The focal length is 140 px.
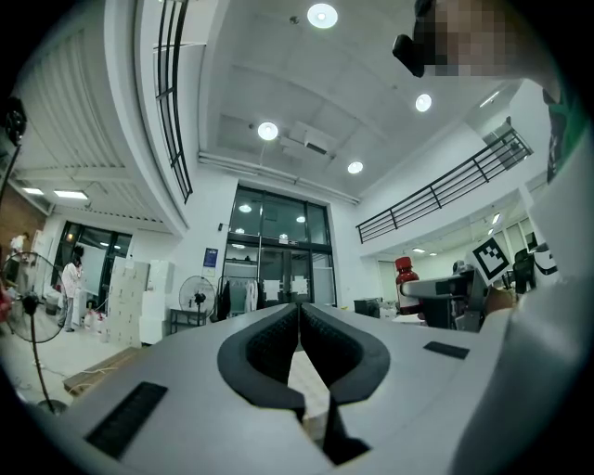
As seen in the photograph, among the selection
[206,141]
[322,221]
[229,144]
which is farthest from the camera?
[322,221]

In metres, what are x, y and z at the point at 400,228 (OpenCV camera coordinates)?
(3.759, -0.312, 4.482)

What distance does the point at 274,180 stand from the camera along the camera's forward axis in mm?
4973

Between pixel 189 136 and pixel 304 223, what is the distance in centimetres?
465.5

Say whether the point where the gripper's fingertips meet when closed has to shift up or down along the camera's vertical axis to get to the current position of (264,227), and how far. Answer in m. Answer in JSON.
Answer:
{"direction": "up", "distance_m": 0.372}

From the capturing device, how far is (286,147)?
415.2 centimetres

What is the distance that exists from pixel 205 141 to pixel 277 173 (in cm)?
253.0

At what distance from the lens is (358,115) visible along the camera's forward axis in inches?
139.90

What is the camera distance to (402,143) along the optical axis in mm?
4166

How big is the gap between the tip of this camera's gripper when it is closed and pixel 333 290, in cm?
547.1

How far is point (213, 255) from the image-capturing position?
10.754 ft

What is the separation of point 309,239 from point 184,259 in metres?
4.06

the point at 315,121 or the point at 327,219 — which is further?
the point at 327,219

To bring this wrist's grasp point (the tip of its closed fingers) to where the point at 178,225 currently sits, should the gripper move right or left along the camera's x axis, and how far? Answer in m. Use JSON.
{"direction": "left", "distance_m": 2.697}

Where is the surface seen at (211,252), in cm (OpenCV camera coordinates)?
(-223.4, 40.4, 326.5)

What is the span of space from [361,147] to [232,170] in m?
4.87

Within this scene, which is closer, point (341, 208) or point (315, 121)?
point (315, 121)

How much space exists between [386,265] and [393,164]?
16.643 ft

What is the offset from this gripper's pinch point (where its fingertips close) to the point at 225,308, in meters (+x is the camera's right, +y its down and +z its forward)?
(-1.742, 1.670, 2.844)

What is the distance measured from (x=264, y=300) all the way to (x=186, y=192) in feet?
12.37

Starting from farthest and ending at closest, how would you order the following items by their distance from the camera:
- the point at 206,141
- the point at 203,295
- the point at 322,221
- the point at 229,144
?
the point at 322,221, the point at 229,144, the point at 206,141, the point at 203,295

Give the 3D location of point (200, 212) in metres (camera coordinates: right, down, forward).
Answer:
(-2.713, -0.680, 3.442)

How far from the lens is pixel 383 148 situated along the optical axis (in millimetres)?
4591

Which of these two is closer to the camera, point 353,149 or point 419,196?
point 419,196

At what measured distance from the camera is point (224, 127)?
3660 millimetres

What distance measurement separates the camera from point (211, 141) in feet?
12.60

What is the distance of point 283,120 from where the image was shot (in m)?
3.76
